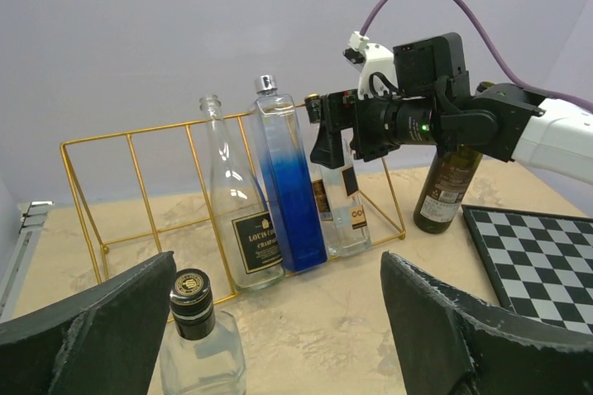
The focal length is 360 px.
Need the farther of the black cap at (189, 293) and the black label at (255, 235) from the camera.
black label
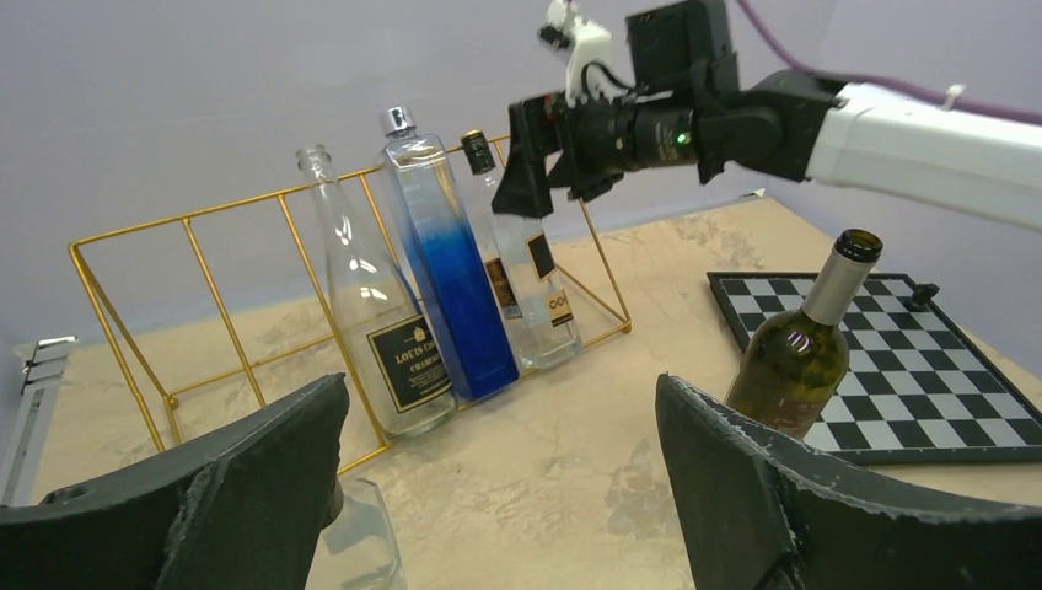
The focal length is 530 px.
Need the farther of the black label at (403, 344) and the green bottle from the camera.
black label
